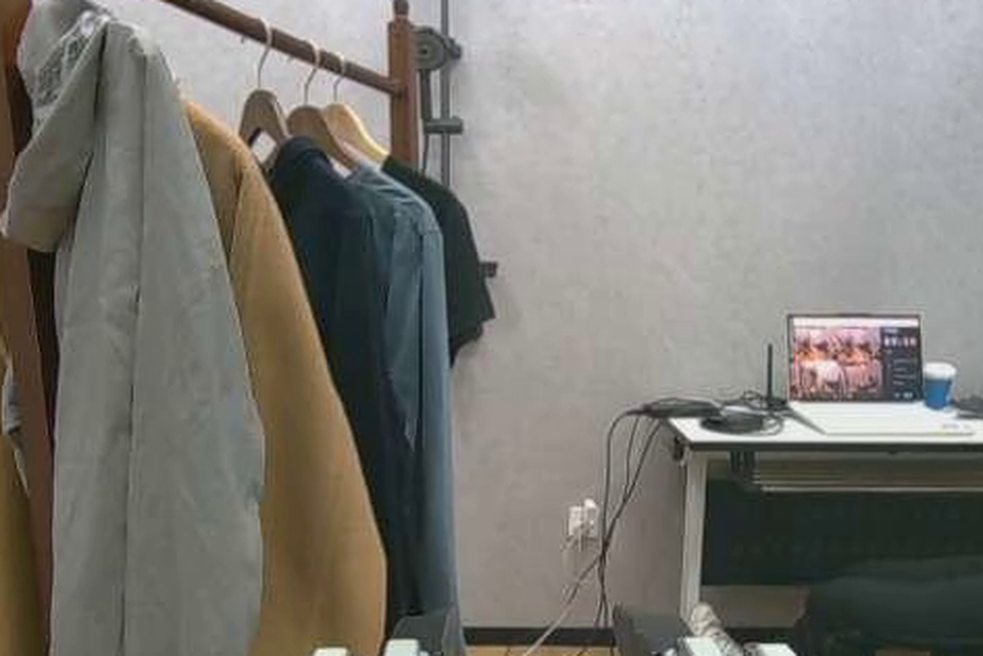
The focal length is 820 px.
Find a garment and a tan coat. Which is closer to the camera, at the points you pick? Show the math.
Garment: pixel (157, 430), depth ~ 57.7 cm
Tan coat: pixel (319, 534), depth ~ 69.8 cm
Compare the depths: 57.7 < 69.8
Answer: garment
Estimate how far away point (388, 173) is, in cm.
111.8
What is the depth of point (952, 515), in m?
2.157
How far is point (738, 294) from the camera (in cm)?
224.3
